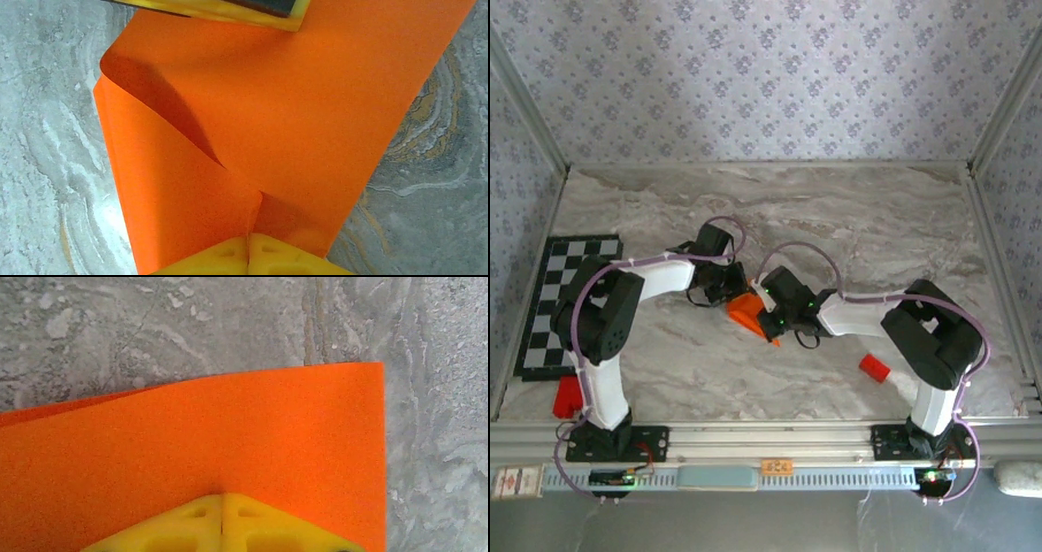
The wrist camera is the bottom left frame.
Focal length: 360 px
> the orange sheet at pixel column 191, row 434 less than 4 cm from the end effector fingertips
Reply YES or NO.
YES.
